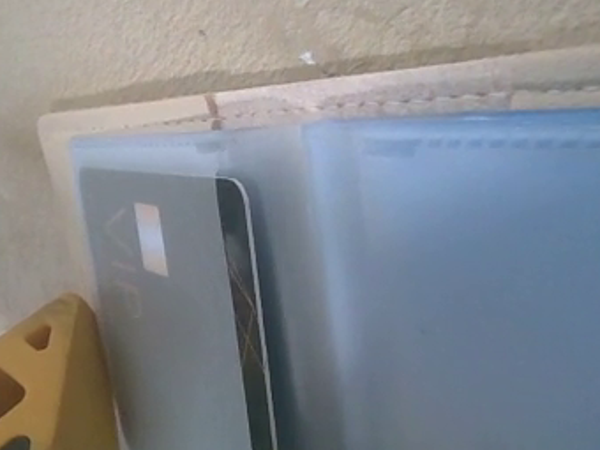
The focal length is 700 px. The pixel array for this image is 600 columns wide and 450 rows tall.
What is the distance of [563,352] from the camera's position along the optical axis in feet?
0.220

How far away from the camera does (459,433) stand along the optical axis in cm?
7.9

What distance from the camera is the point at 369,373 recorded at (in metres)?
0.086

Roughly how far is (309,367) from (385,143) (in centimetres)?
3.4

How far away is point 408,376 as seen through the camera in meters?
0.082

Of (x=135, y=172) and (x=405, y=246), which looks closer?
(x=405, y=246)

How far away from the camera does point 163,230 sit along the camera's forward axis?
0.108 meters

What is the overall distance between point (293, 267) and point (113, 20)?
0.176ft

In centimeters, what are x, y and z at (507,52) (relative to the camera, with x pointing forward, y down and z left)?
(6.6, -1.6, -1.9)

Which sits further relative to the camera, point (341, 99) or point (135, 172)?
point (135, 172)

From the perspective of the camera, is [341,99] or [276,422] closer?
[341,99]

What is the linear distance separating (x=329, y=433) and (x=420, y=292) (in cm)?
2.9

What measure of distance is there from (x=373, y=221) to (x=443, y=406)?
0.023m

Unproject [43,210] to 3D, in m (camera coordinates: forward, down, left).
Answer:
(0.155, -0.003, 0.058)

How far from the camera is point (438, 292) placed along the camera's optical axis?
7.6cm

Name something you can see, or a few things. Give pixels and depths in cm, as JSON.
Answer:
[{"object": "dark card", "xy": [182, 350], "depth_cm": 11.3}, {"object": "card holder", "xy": [514, 367], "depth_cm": 7.1}]

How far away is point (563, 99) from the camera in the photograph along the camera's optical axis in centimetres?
6.4

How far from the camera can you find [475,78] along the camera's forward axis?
7.0 cm
